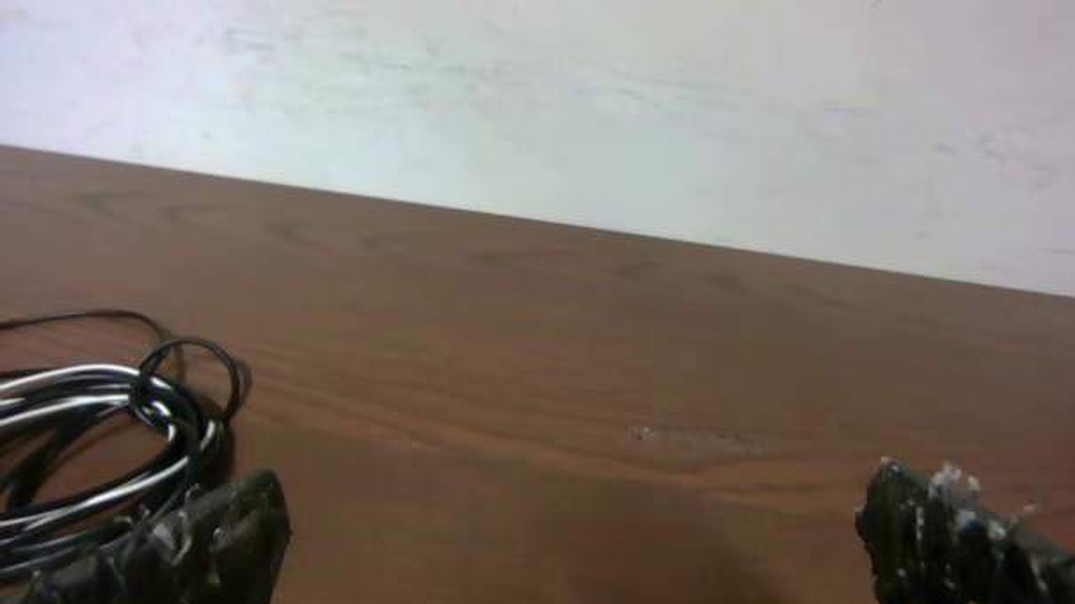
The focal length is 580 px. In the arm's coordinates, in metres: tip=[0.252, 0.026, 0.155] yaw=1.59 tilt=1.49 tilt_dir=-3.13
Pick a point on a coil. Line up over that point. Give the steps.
Coil: at (107, 436)
Spot straight below the gripper: below the image
Offset right in the image ≈ -0.239 m
Offset up in the image ≈ 0.172 m
Image right, in the arm's axes = (cos(yaw), sin(yaw)) = (cos(1.59), sin(1.59)) = (-0.019, 1.000)
Image up, in the arm's axes = (-sin(yaw), cos(yaw)) = (-1.000, -0.019)
Move = offset right * image right + offset up * image up = -0.239 * (-0.019, 1.000) + 0.172 * (-1.000, -0.019) = (-0.167, -0.242) m
New position = tip + move = (0.252, 0.026) + (-0.167, -0.242) = (0.085, -0.216) m
Length of the move = sqrt((-0.167)^2 + (-0.242)^2) = 0.294 m
Lined up to begin with (within 0.02 m)? 0.294 >= 0.02, so no
